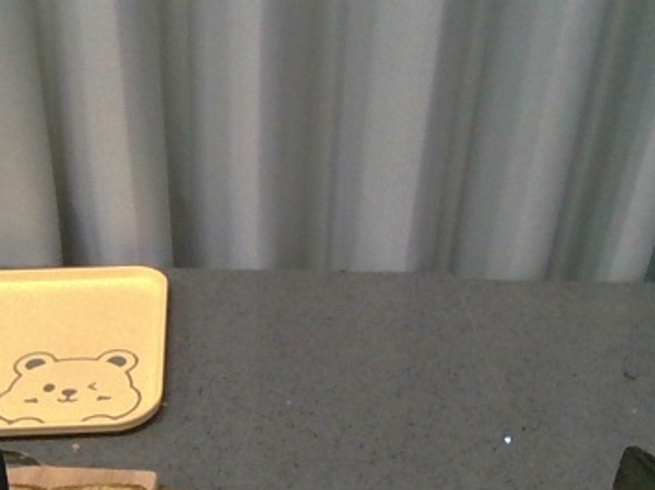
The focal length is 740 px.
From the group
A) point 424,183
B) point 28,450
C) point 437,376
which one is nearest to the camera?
point 28,450

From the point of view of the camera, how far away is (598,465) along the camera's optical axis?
0.500 metres

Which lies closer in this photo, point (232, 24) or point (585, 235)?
point (232, 24)

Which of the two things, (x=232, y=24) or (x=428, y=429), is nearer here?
(x=428, y=429)

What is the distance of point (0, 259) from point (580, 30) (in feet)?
1.835

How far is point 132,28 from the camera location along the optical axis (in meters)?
0.620

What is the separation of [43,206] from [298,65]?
27.4 cm

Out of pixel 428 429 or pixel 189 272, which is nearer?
pixel 428 429

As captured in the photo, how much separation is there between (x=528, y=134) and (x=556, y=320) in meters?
0.168

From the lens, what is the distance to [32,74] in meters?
0.638

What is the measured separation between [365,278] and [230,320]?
15.2cm

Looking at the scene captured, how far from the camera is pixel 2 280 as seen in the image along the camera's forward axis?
67.2 centimetres

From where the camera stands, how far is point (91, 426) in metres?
0.485

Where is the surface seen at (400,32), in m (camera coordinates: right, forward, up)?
(0.059, 0.648, 0.179)

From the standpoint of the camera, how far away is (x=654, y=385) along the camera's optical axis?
59.1 cm

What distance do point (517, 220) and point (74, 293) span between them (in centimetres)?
42.0

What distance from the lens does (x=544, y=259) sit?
748mm

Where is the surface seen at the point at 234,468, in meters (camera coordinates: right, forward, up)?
(-0.061, 0.469, -0.146)

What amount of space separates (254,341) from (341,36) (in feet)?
0.914

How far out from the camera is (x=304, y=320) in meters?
0.644

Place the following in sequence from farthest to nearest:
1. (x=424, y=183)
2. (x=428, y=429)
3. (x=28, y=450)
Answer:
(x=424, y=183), (x=428, y=429), (x=28, y=450)

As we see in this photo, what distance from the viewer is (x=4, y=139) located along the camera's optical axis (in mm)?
645

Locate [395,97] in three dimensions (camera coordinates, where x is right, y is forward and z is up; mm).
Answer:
(57, 670, 129)
